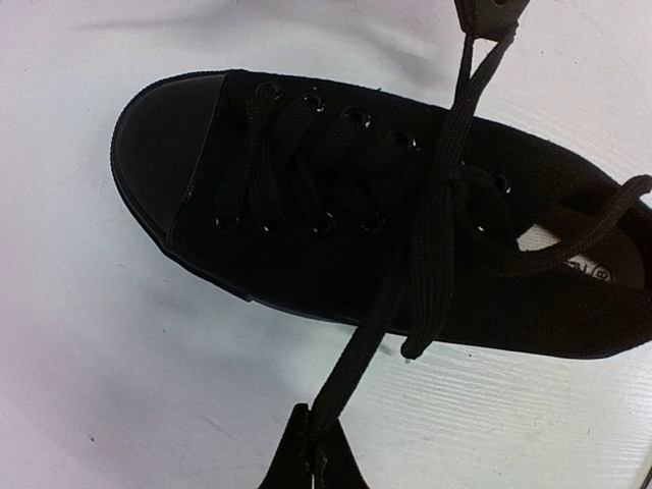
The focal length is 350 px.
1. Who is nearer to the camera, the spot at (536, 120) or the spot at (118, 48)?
spot at (536, 120)
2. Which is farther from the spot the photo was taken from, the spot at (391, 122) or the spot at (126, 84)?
spot at (126, 84)
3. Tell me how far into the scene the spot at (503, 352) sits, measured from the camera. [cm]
13.4
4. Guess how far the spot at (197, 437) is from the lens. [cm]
14.6
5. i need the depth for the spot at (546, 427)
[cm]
12.6
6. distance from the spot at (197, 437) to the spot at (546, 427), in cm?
17.2
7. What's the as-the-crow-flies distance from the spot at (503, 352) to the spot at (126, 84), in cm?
24.8
